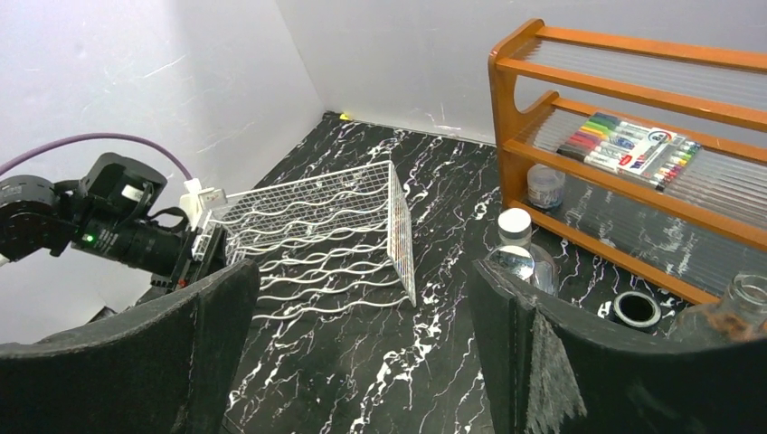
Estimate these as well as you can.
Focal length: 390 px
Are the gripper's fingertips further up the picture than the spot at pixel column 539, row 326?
yes
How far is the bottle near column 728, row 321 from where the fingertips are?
approximately 31.7 centimetres
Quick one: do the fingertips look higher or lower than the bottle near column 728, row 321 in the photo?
higher
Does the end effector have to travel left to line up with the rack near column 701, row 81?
no
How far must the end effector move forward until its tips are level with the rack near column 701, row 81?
approximately 26.5 centimetres
